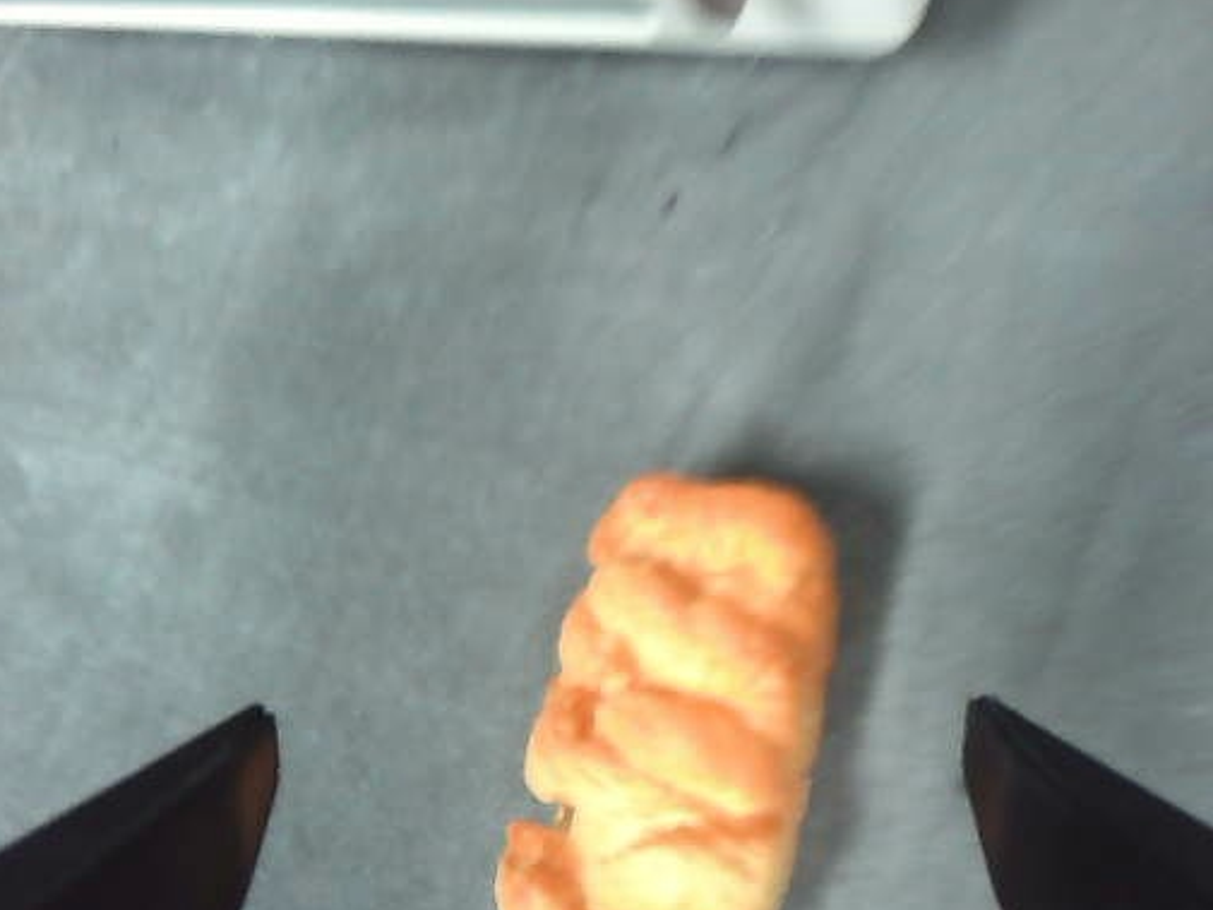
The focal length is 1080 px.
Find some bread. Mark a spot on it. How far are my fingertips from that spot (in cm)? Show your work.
Where the fingertips would meet: at (628, 736), depth: about 12.3 cm
Bread: at (680, 733), depth: about 20.6 cm
Ahead = object depth - fingertip depth = 20.6 - 12.3 = 8.3 cm
Right of the fingertips: about 1.1 cm
Down from the fingertips: about 1.9 cm
Straight-line distance = sqrt(ahead^2 + right^2 + down^2) = sqrt(8.3^2 + 1.1^2 + 1.9^2) = 8.6 cm
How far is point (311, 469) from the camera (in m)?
0.31
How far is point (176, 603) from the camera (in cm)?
31.9
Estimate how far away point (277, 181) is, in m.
0.35
